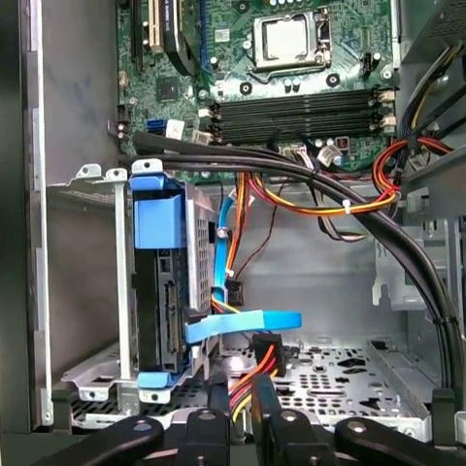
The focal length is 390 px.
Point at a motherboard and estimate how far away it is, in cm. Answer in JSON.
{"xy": [286, 75], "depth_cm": 33.7}
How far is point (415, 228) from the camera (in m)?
0.276
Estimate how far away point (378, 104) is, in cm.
31.6
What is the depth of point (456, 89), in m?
0.320
